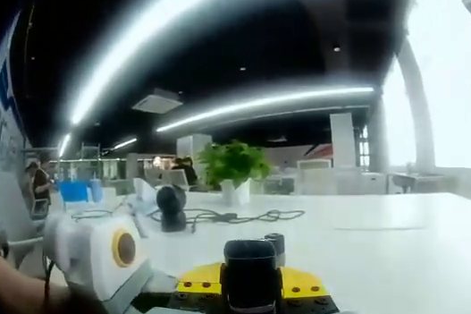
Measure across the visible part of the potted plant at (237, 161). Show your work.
Real size ≈ 26.3 cm
Opposite edges: (215, 187), (251, 147)
Size in the image = √((251 - 215)² + (187 - 147)²) = 54 px
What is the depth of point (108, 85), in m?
2.267
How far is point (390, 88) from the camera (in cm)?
258.8
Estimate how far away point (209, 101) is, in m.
3.864
